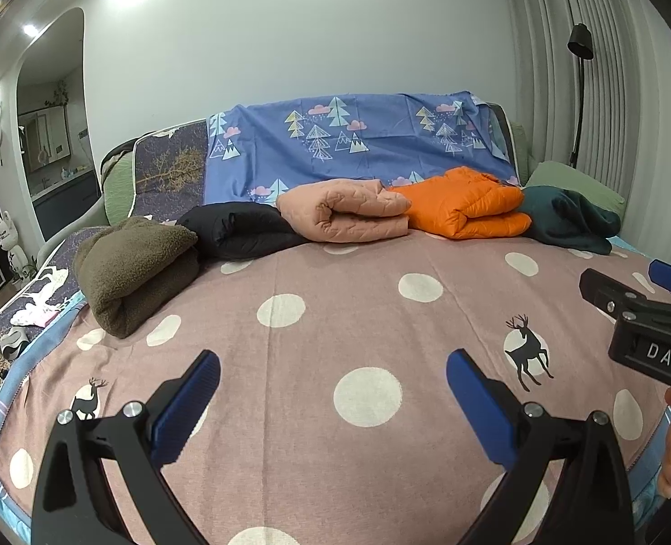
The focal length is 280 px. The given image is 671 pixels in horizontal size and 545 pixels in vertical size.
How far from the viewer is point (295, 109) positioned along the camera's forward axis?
110.6cm

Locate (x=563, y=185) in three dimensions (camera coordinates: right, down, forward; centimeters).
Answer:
(102.5, -39.1, 89.7)

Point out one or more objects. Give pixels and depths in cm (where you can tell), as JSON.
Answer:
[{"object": "blue tree-print sheet", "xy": [355, 143], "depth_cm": 113.2}, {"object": "dark green garment", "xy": [572, 217]}, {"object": "orange puffer jacket", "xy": [468, 207], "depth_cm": 48.3}, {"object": "black jacket", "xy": [237, 231], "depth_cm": 48.8}, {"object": "olive fleece", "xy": [133, 270], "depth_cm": 38.9}, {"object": "pink quilted jacket", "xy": [346, 208], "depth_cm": 49.7}]

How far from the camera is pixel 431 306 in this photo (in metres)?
0.365

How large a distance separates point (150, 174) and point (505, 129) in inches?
72.60

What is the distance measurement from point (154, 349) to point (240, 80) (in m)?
1.350

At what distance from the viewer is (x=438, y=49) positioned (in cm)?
108.8

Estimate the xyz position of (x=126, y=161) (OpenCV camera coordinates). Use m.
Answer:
(-1.108, -0.589, 1.084)

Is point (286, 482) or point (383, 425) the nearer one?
point (286, 482)

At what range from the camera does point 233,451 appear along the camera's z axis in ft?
0.685

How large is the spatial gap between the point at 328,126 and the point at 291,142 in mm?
180

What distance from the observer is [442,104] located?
109.6 cm

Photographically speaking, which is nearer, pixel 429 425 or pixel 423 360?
pixel 429 425

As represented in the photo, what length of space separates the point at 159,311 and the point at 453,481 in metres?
0.505

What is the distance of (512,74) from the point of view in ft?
3.759

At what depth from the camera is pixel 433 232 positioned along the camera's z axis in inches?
20.95

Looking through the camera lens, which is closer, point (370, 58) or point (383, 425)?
point (383, 425)

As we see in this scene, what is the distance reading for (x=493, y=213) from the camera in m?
0.495
